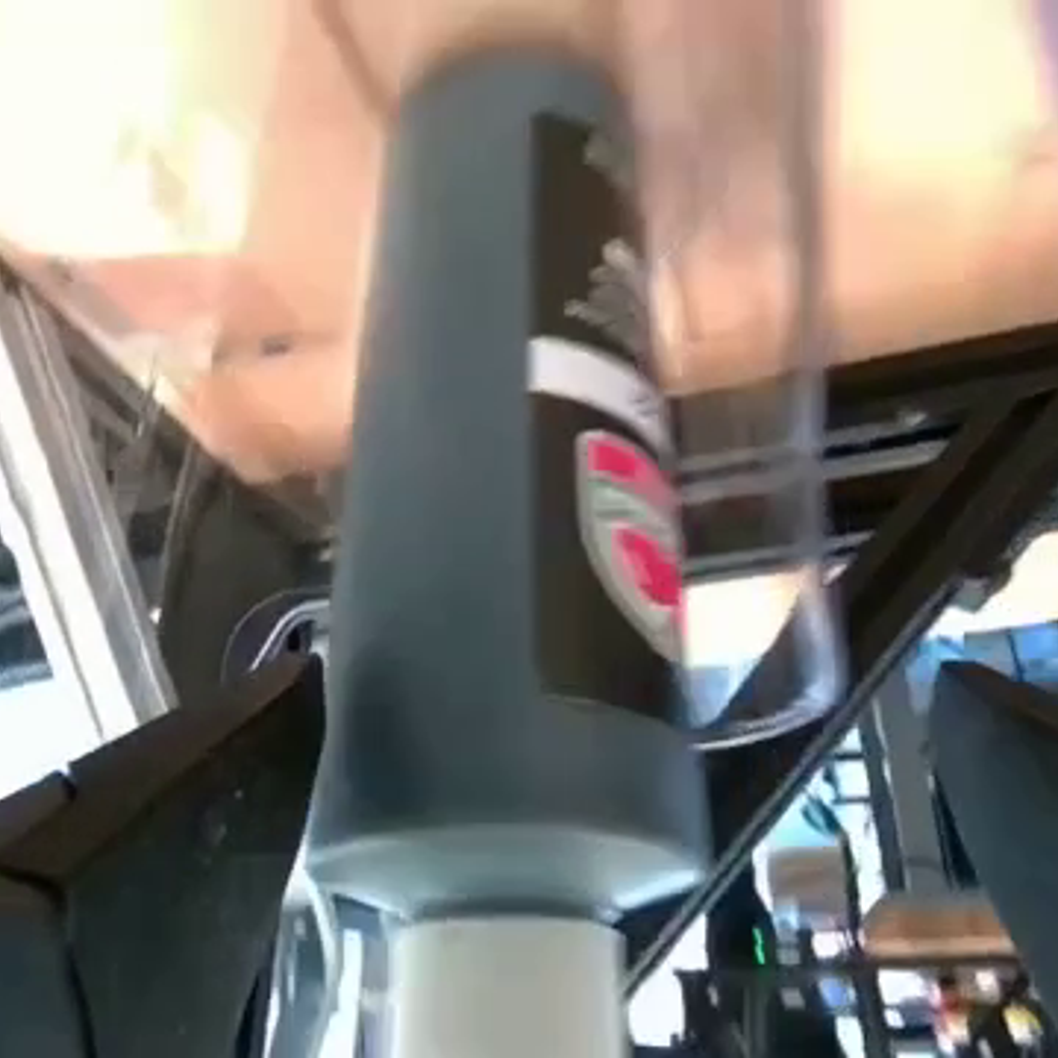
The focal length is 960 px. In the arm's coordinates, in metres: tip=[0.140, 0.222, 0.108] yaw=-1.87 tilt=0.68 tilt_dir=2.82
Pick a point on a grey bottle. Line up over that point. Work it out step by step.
Grey bottle: at (506, 501)
Spot straight below the gripper: (633, 694)
Gap right in the picture ≈ -0.015 m
Gap up in the picture ≈ 0.003 m
Picture right, in the arm's axes = (cos(yaw), sin(yaw)) = (cos(-1.87), sin(-1.87)) = (-0.295, -0.956)
Picture up, in the arm's axes = (-sin(yaw), cos(yaw)) = (0.956, -0.295)
Move = gap right · picture right + gap up · picture up = -0.015 · (-0.295, -0.956) + 0.003 · (0.956, -0.295) = (0.007, 0.013) m
Target = tip + move = (0.140, 0.222) + (0.007, 0.013) = (0.147, 0.235) m
Distance to move = √(0.007² + 0.013²) = 0.015 m
Already lined up (within 0.02 m)? 0.015 < 0.02, so yes
